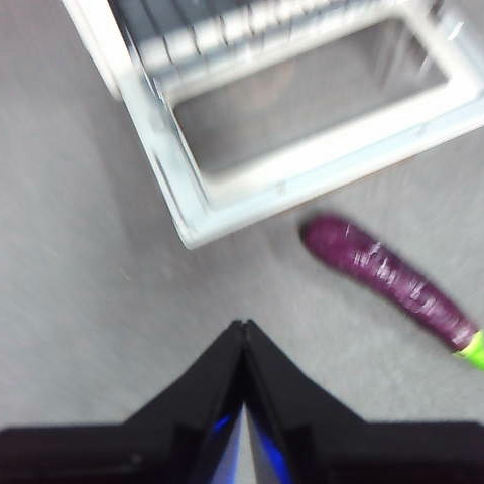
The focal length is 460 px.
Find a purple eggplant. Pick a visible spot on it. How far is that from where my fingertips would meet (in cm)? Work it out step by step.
Where the fingertips would meet: at (246, 352), depth ≈ 12.3 cm
Purple eggplant: at (350, 251), depth ≈ 34.4 cm
Forward = object depth - fingertip depth = 34.4 - 12.3 = 22.1 cm
Right of the fingertips ≈ 8.0 cm
Down from the fingertips ≈ -2.3 cm
Straight-line distance = √(forward² + right² + down²) = √(22.1² + 8.0² + (-2.3)²) = 23.6 cm
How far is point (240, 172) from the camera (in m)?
0.358
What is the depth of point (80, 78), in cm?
43.6
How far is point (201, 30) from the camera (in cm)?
36.9
